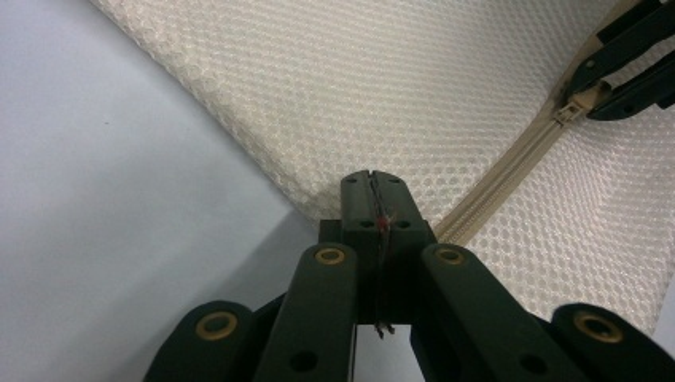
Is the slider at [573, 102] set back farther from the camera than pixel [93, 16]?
yes

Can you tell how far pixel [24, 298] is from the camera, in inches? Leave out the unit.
3

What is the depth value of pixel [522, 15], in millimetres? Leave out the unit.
161

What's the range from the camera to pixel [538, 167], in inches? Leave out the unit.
5

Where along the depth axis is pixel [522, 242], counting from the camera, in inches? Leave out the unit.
5

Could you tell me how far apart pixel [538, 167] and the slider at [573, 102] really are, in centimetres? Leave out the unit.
3

